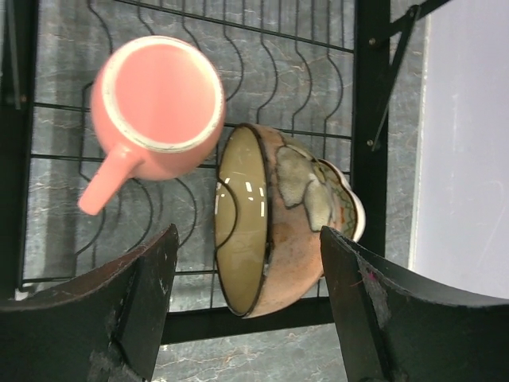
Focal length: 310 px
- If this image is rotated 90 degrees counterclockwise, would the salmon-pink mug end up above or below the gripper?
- below
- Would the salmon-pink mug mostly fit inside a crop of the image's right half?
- no
